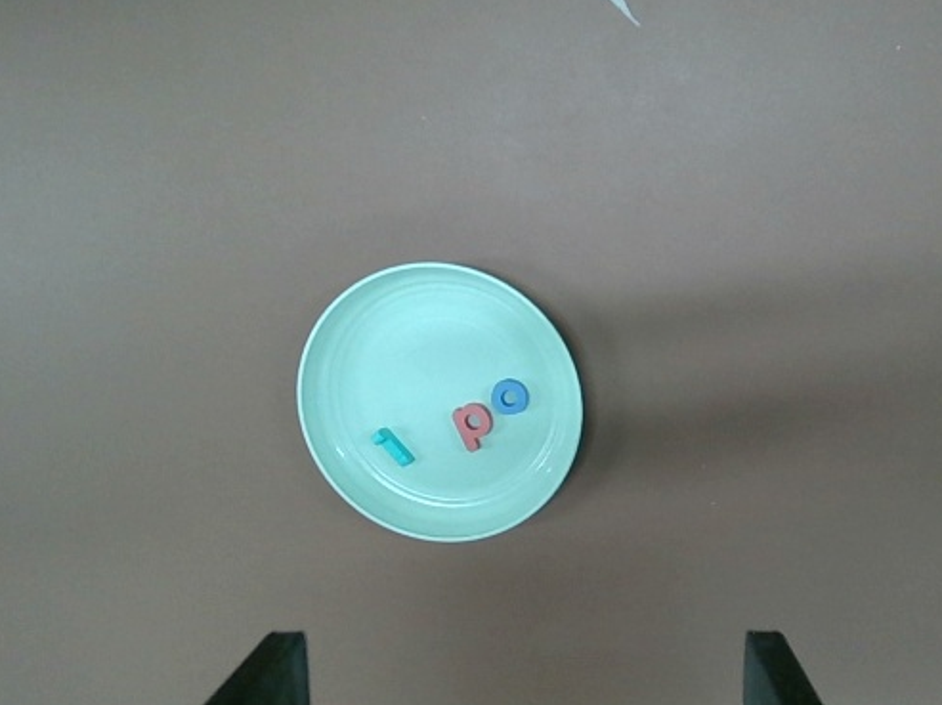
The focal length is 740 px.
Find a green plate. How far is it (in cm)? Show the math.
Location: (423, 341)
Opposite edges: (299, 402), (581, 402)
Apparent size = 581 - 299 = 282 px
Actual size: about 19.8 cm
Distance = focal length * actual size / apparent size = 740 * 19.8 / 282 = 52.0 cm
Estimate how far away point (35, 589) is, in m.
0.60
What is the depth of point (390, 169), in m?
0.50
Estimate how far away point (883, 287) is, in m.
0.48
